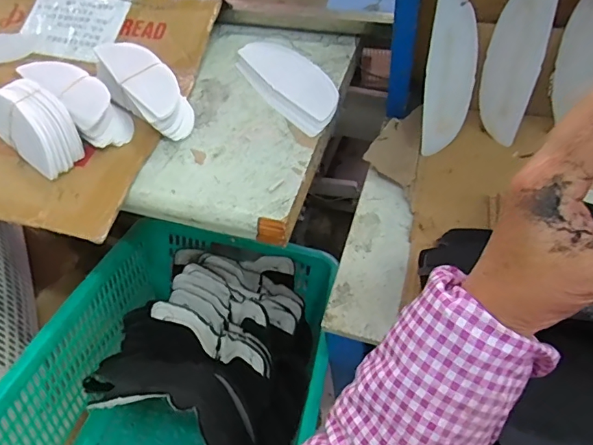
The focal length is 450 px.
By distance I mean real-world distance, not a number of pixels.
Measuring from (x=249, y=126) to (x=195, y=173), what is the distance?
0.374 ft

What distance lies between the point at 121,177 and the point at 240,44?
0.340 metres

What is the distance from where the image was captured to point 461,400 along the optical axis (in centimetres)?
24.6

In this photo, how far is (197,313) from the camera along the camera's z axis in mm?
791

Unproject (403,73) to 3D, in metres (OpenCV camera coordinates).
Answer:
(0.159, -0.222, 0.683)

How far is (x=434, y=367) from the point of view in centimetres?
24.8

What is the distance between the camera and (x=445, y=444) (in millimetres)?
254

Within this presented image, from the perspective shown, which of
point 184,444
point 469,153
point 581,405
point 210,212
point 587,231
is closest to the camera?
point 587,231

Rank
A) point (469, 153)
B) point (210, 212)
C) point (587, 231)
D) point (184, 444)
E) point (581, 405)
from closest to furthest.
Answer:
point (587, 231) < point (581, 405) < point (210, 212) < point (469, 153) < point (184, 444)

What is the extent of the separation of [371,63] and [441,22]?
3.506 feet

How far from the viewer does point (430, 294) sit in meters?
0.264

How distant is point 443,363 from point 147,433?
697 mm

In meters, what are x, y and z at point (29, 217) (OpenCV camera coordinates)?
(-0.370, -0.007, 0.622)

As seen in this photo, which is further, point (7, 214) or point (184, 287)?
point (184, 287)

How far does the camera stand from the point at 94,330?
0.772 meters

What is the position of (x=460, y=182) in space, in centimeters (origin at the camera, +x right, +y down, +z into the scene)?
(23.6, -5.7, 65.5)

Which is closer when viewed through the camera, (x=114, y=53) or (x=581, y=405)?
(x=581, y=405)

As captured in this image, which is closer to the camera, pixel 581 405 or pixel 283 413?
pixel 581 405

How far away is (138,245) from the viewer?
856 mm

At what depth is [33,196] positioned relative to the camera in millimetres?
643

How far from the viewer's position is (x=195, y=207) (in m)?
0.611

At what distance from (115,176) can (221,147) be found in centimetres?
15.6

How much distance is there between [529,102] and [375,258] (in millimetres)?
329
